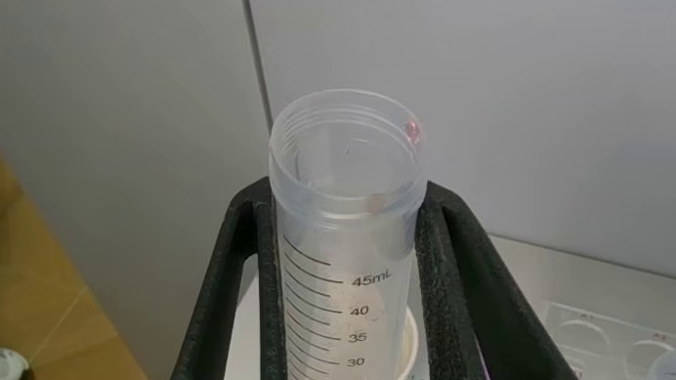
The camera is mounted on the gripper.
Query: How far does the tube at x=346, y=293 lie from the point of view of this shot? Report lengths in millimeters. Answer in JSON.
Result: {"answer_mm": 127}
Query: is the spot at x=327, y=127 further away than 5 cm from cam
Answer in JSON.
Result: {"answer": true}
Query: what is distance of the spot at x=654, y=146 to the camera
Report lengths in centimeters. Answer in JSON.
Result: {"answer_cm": 38.8}
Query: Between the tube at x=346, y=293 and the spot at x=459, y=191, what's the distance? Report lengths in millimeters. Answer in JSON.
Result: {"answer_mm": 365}
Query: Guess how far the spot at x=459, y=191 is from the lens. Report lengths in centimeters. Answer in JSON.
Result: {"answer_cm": 48.1}
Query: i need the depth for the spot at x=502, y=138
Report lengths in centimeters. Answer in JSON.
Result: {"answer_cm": 42.9}
